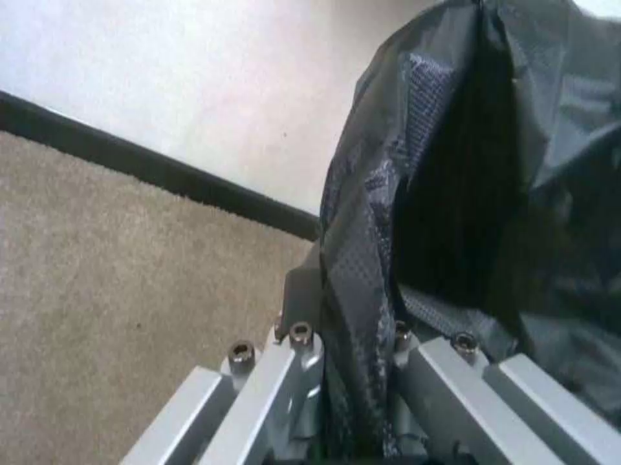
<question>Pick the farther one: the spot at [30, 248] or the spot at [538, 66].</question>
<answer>the spot at [30, 248]</answer>
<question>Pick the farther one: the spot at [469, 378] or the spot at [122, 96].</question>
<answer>the spot at [122, 96]</answer>
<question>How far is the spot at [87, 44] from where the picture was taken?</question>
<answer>41.4 centimetres</answer>
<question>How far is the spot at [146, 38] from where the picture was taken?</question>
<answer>41.4 centimetres</answer>
